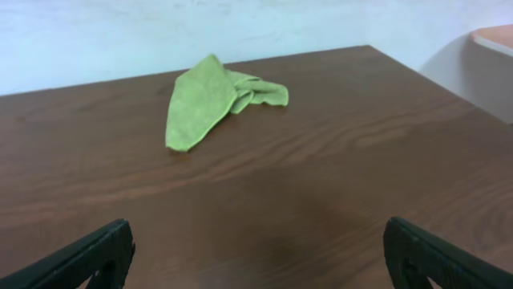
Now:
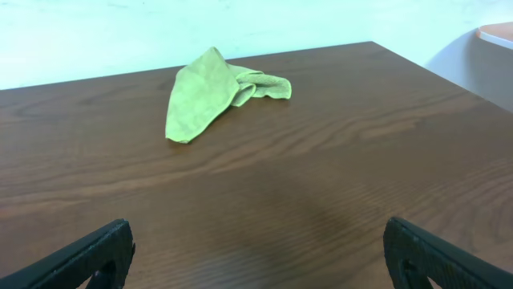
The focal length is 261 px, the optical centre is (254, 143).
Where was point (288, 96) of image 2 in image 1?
[286, 103]
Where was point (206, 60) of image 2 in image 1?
[205, 67]
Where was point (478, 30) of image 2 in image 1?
[472, 34]
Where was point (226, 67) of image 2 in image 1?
[224, 75]
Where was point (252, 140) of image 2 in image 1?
[250, 148]
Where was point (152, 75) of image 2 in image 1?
[151, 80]
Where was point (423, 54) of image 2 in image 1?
[418, 57]
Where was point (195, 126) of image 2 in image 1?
[195, 134]
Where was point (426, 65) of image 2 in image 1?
[420, 70]
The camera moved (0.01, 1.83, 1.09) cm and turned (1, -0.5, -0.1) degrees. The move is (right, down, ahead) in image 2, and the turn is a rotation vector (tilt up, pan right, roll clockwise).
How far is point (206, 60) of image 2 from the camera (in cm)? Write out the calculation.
Match in image 1: (205, 67)
Lens distortion: small
Corrected for the turn = (205, 67) rotated by (-1, 0.5, 0.1) degrees = (208, 72)
Shift in y = 72 - 60 = 12 px
Pixels from centre = 72 - 143 = -71 px
Depth = (focal length × move down - pixels from centre × move ahead) / shift = (261 × 1.83 - (-71) × 1.09) / 12 = (477.63 - (-77.39)) / 12 = 555.02 / 12 = 46.3 cm
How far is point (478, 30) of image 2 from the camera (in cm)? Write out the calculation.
Match in image 1: (472, 34)
Lens distortion: small
Corrected for the turn = (472, 34) rotated by (-1, 0.5, 0.1) degrees = (475, 39)
Shift in y = 39 - 30 = 9 px, too small to triangulate
Depth ≈ 73.9 cm
